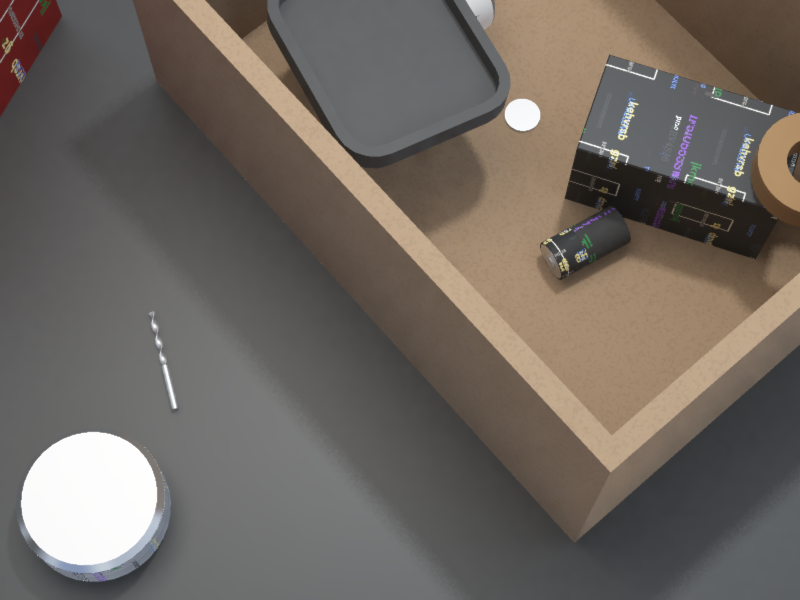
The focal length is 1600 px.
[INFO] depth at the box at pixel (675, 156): 94.2 centimeters
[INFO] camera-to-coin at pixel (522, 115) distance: 103.2 centimeters
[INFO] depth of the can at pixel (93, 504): 91.3 centimeters
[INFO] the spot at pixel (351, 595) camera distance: 93.0 centimeters
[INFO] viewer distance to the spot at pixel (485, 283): 99.4 centimeters
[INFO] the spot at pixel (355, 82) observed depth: 94.6 centimeters
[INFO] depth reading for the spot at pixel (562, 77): 104.3 centimeters
